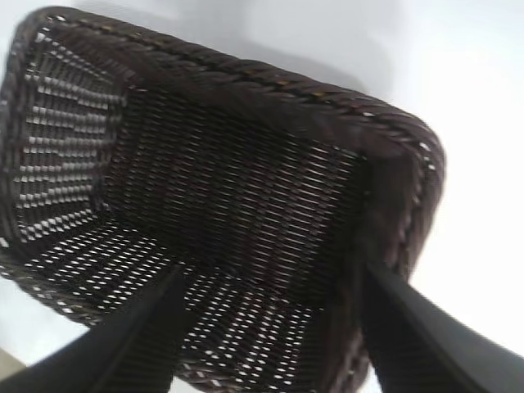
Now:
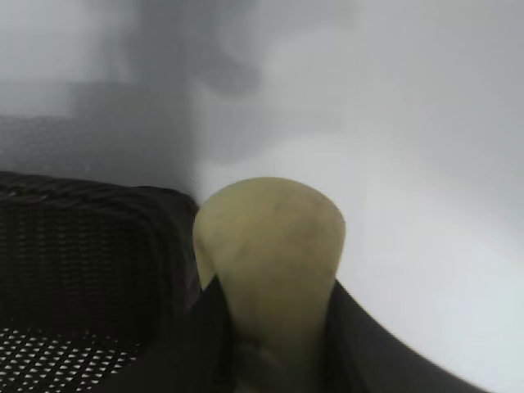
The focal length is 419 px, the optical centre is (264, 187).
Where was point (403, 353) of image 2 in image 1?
on the gripper
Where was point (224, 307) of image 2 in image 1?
on the gripper
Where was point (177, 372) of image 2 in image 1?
on the gripper
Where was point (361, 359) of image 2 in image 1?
on the gripper
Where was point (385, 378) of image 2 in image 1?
on the gripper
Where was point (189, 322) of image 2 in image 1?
on the gripper
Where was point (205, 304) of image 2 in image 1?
on the gripper
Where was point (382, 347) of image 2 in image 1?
on the gripper
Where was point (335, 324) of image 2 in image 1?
on the gripper
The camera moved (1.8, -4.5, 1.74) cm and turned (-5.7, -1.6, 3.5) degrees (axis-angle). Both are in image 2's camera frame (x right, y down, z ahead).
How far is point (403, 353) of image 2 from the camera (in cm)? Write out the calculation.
Match in image 1: it moves with the camera, so can't triangulate
Depth by eye: about 7.5 cm
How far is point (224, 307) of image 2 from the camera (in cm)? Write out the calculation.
Match in image 1: it moves with the camera, so can't triangulate
Depth by eye: about 9.4 cm
